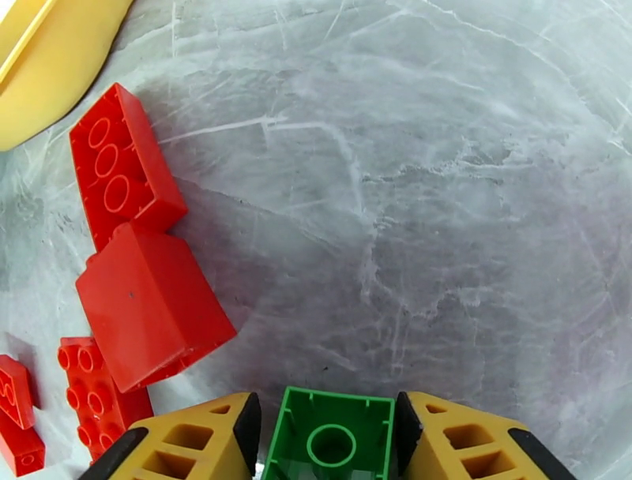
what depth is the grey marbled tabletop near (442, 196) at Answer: approx. 9.9 cm
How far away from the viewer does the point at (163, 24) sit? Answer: approx. 13.1 cm
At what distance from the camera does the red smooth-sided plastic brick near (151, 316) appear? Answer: approx. 7.5 cm
